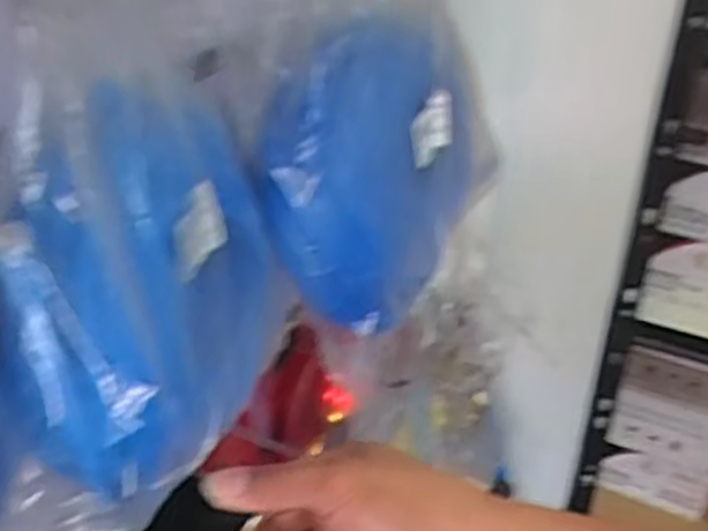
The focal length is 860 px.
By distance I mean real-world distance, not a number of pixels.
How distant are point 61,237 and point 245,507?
179mm

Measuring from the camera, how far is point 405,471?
401 millimetres

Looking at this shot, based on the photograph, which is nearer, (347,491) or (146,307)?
(146,307)

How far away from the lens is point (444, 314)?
654 millimetres

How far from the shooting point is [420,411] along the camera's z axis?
69.6 centimetres

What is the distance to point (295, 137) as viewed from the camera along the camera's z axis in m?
0.413

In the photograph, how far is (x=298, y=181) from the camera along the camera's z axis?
417mm

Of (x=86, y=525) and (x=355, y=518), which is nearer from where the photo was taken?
(x=86, y=525)

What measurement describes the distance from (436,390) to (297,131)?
329 mm

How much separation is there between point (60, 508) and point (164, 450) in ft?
0.137

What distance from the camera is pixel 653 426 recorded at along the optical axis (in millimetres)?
1154

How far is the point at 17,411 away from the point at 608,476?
1089mm

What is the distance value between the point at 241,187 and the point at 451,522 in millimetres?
182

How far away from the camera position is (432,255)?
51.9 centimetres

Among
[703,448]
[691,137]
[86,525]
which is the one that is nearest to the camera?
[86,525]

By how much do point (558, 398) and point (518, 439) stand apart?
0.270 feet

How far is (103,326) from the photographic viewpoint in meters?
0.297

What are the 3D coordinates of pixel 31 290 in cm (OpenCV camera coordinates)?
(-10.7, 0.8, 28.7)

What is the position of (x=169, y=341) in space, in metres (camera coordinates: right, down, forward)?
(-0.069, 0.028, 0.322)

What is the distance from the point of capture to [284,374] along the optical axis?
59.5cm

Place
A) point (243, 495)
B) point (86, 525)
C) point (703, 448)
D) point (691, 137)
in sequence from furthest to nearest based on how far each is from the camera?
point (703, 448)
point (691, 137)
point (243, 495)
point (86, 525)

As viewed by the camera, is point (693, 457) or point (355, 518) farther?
point (693, 457)

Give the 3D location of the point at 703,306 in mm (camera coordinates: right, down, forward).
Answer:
(428, 50, 1041)
